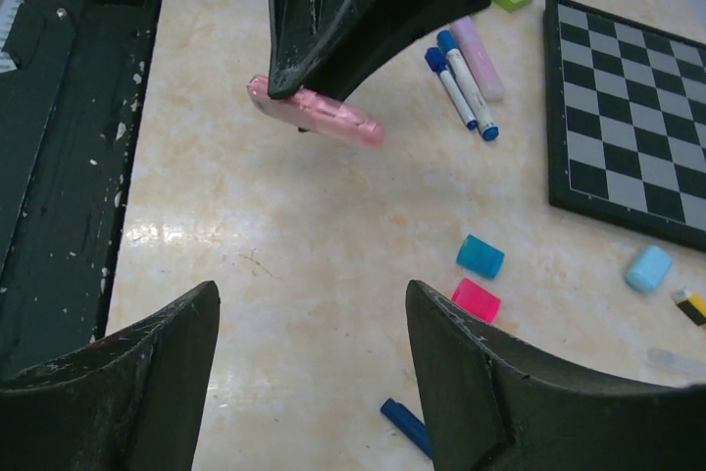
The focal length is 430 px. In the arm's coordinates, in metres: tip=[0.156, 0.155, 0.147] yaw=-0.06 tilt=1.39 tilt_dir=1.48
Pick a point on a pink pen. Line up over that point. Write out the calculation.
Pink pen: pixel (315, 110)
Going straight down, the gripper lands at: (276, 379)
Error right in the picture ≈ 0.001 m
Error up in the picture ≈ 0.095 m
Picture right, in the arm's axes = (cos(yaw), sin(yaw)) = (cos(-0.06), sin(-0.06)) = (0.998, -0.060)
Picture up, in the arm's axes = (-sin(yaw), cos(yaw)) = (0.060, 0.998)
Move = error right × picture right + error up × picture up = 0.001 × (0.998, -0.060) + 0.095 × (0.060, 0.998) = (0.007, 0.095) m
Goal = tip + move = (0.156, 0.155) + (0.007, 0.095) = (0.163, 0.250) m
Length of the move = √(0.007² + 0.095²) = 0.095 m
Lined up before the move (within 0.02 m)? 0.095 ≥ 0.02, so no
